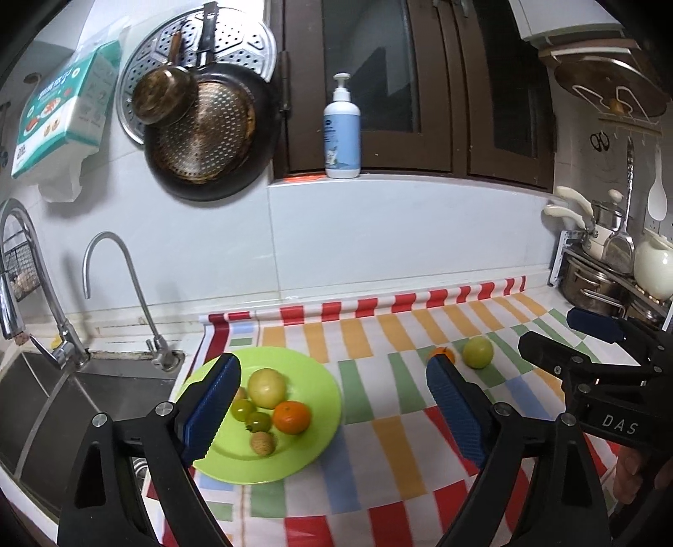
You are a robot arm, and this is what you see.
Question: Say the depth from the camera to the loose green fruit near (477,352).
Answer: Looks like 0.325 m.

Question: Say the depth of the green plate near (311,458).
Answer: Looks like 0.218 m.

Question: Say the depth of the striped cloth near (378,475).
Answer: Looks like 0.211 m.

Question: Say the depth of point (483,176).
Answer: Looks like 0.483 m.

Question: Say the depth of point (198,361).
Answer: Looks like 0.379 m.

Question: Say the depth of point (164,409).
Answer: Looks like 0.067 m.

